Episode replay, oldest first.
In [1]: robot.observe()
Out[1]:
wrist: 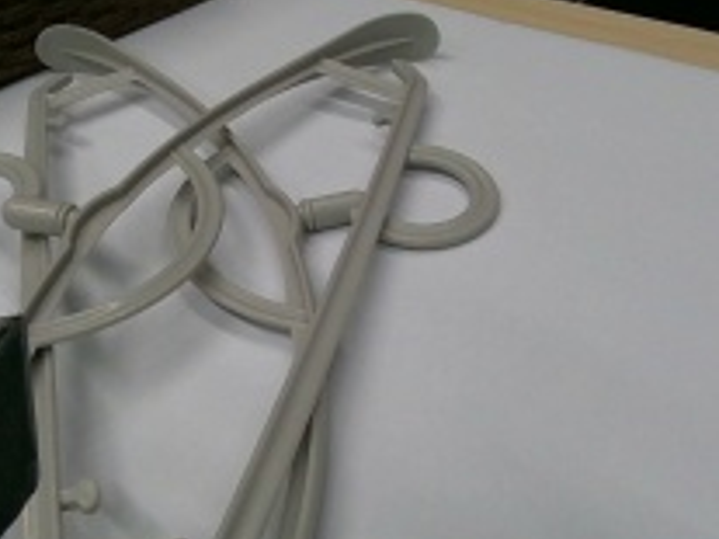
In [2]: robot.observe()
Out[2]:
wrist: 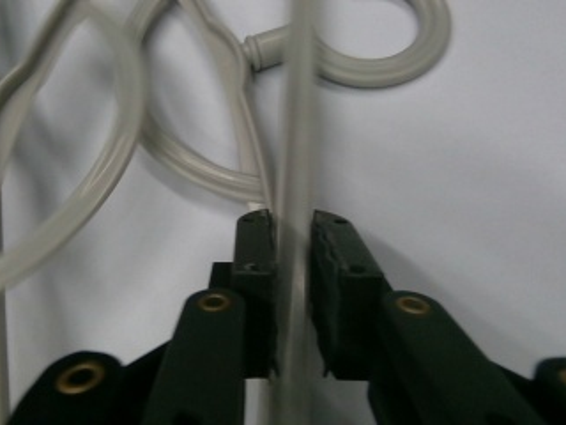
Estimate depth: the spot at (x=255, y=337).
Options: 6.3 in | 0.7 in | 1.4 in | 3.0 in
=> 3.0 in
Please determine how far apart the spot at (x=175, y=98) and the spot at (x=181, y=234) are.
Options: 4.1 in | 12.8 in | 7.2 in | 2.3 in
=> 2.3 in
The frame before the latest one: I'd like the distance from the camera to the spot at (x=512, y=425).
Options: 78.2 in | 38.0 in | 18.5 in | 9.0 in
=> 9.0 in
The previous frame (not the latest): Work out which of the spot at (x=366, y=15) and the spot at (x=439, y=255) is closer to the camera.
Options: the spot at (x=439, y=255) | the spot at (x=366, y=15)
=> the spot at (x=439, y=255)
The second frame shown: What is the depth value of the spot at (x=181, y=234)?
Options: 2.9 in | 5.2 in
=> 5.2 in
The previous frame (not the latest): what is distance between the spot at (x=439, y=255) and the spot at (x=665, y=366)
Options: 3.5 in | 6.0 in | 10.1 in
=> 3.5 in
